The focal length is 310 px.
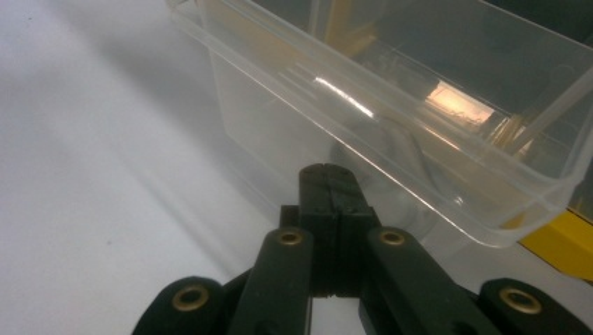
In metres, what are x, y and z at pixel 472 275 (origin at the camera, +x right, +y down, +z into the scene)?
(0.089, 0.055, 0.153)

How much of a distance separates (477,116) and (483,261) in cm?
9.6

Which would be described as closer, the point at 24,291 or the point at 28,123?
the point at 24,291

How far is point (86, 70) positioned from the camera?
0.694 feet

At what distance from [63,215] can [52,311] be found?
0.046m

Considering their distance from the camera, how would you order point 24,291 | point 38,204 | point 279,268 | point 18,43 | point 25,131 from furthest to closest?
point 18,43 → point 25,131 → point 38,204 → point 24,291 → point 279,268

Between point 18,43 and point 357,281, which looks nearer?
point 357,281

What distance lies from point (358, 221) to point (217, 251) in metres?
0.095

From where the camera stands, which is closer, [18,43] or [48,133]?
[48,133]

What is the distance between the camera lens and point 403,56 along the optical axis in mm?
229

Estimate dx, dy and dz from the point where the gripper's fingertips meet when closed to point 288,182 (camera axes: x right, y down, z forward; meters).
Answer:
(-0.013, 0.002, 0.061)

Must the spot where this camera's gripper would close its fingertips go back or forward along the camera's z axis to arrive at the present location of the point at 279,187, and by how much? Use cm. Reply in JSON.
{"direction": "forward", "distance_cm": 6.0}

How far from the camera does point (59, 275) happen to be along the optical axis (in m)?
0.135

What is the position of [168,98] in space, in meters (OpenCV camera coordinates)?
(-0.086, -0.047, 0.204)

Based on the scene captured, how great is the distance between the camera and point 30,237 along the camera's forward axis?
144 millimetres

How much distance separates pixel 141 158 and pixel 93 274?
0.066 meters

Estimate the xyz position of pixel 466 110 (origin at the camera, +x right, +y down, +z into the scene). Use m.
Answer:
(0.115, -0.038, 0.203)

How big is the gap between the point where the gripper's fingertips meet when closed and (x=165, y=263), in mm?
86

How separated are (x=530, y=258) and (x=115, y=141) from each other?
243 millimetres

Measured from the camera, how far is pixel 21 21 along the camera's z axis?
0.767ft

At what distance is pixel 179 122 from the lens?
0.193 m

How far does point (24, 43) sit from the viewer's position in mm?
220

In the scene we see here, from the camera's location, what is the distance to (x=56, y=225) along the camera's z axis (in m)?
0.148

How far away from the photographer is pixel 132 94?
203 mm

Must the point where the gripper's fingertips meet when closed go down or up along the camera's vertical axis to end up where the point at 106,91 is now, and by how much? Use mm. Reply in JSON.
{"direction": "up", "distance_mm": 58}

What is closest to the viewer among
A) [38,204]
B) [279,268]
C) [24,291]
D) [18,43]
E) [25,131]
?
[279,268]

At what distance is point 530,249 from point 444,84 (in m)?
0.116
